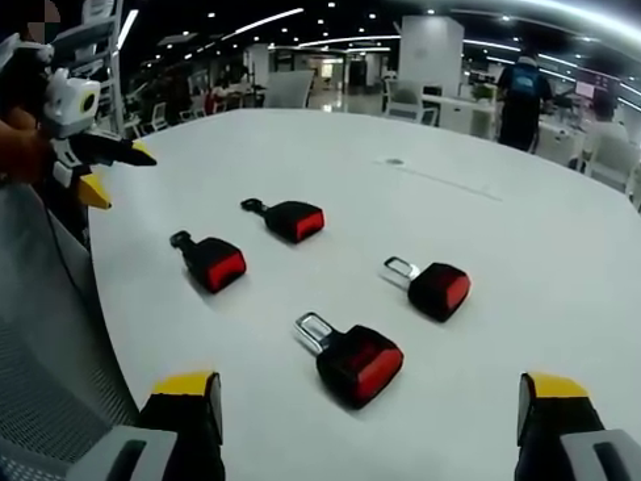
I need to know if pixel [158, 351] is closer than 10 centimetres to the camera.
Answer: No.
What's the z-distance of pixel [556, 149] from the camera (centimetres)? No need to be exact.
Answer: Pixel [556, 149] sits about 222 centimetres away.
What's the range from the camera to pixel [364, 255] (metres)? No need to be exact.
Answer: Roughly 0.32 metres.
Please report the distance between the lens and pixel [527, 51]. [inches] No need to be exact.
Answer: Maybe 80 inches.
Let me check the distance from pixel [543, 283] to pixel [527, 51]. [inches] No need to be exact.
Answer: Somewhere around 142 inches.
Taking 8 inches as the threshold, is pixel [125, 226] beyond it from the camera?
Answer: Yes.
